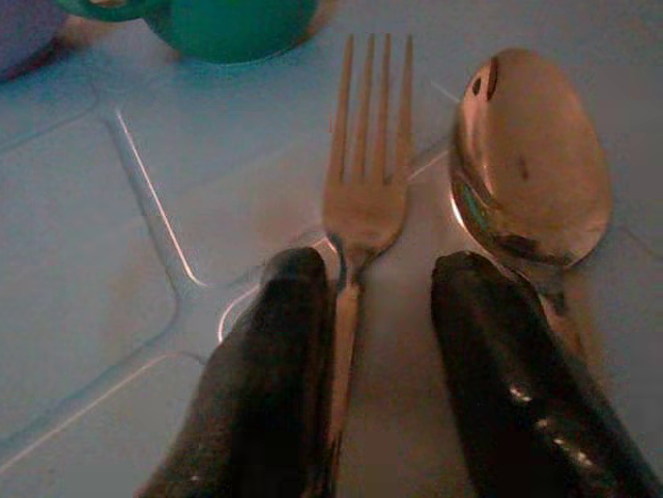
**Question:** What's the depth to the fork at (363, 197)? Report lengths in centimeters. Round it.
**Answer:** The fork at (363, 197) sits about 12 centimeters away.

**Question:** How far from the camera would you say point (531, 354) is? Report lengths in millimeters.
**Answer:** Looks like 63 millimeters.

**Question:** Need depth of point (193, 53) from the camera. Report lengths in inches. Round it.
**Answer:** Looks like 6 inches.

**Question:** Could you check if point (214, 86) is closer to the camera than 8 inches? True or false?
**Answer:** true

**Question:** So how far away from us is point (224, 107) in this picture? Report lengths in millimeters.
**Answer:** 148 millimeters.

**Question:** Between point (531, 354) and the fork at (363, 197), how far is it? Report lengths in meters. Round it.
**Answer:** Around 0.07 meters, point to point.

